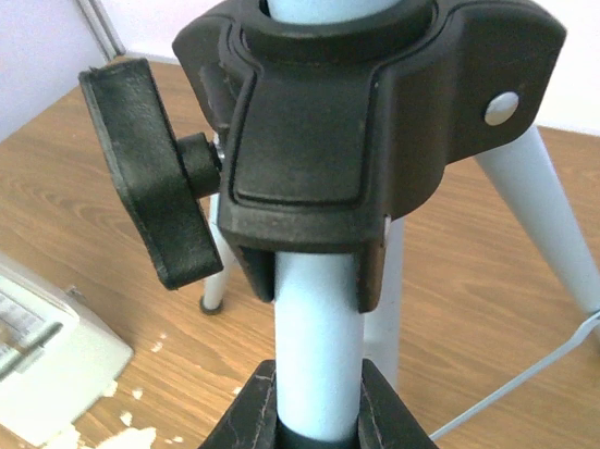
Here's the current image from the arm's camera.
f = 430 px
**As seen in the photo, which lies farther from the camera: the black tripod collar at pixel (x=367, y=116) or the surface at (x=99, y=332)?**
The surface at (x=99, y=332) is deeper.

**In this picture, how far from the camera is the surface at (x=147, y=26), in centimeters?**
Around 69.4 cm.

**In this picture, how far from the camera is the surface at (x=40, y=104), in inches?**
The depth is 27.5 in.

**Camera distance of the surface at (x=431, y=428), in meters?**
The depth is 0.278 m.

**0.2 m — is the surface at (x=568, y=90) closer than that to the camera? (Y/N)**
N

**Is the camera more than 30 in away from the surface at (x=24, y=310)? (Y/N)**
N

